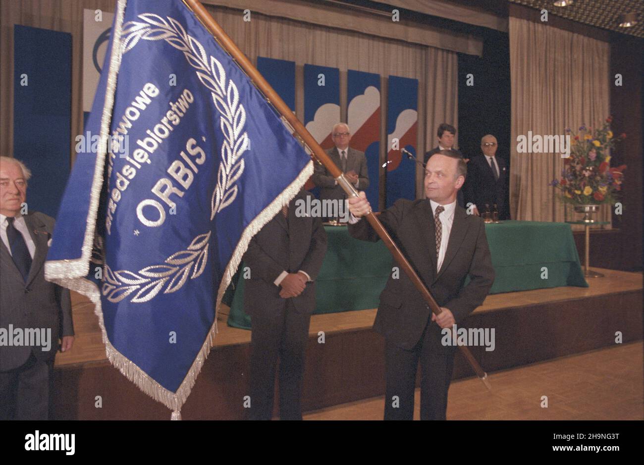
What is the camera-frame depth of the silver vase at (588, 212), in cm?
544.1
